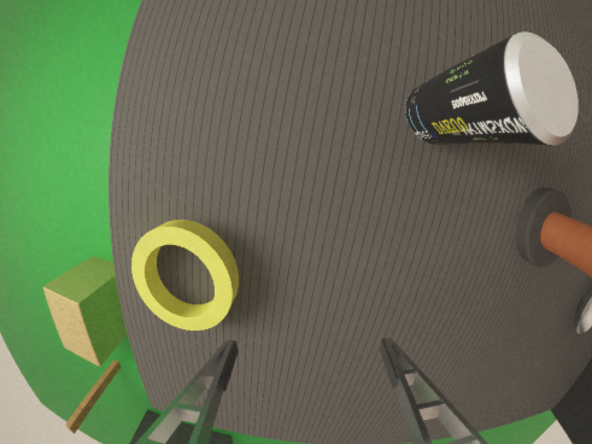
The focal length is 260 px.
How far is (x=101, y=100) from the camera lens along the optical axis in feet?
3.392

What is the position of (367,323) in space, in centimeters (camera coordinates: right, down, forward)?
(7.3, 10.3, 24.3)

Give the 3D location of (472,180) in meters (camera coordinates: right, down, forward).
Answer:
(0.162, -0.042, 0.200)

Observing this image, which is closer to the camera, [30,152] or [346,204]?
[346,204]

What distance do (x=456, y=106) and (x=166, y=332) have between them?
0.344 metres

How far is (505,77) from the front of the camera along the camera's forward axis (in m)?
0.067

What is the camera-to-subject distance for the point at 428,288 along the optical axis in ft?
0.753

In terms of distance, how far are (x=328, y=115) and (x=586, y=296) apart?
18.20 inches

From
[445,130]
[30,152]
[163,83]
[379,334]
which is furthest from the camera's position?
[30,152]

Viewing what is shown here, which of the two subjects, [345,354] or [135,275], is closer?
[135,275]

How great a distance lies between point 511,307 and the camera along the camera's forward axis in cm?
23.0

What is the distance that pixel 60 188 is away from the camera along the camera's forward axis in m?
1.172

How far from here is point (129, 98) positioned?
0.200m

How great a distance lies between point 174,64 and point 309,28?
123 mm

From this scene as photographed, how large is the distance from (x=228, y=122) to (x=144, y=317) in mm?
241

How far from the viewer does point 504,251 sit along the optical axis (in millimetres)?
214

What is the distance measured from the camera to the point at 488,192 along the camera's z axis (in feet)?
0.660
